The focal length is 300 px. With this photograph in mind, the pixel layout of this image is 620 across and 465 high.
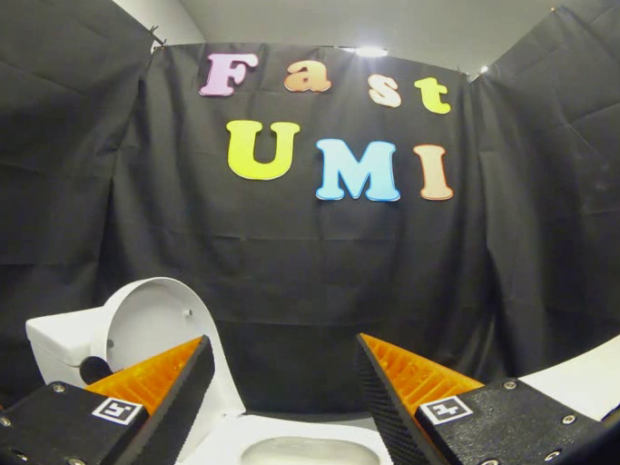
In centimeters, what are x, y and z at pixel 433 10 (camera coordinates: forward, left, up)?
(187.3, -125.0, 239.5)

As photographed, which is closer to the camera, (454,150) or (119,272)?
(119,272)

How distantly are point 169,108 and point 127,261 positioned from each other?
0.80 meters

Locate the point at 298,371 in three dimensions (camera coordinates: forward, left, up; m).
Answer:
(1.001, 0.036, -0.599)

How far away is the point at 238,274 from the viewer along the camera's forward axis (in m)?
1.05

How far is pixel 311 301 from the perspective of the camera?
1.06 m

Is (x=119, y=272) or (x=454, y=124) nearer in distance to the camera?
(x=119, y=272)

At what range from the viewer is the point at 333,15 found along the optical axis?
2255mm

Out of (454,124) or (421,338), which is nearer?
(421,338)

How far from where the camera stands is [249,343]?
100.1 cm

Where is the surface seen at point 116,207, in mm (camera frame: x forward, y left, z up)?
(1025, 784, 106)

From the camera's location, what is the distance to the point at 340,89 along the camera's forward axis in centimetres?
130.6

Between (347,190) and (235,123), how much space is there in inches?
23.20

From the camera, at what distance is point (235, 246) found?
3.520ft

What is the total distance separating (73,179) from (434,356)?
166.0 cm

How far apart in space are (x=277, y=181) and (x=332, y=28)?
259.6 cm

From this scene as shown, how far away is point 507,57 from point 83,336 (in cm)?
183.0

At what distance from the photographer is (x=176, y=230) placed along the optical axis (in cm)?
105.8

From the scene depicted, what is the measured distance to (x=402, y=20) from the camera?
2.12m

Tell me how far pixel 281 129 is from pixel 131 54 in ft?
3.22

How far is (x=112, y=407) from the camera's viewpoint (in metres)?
0.07
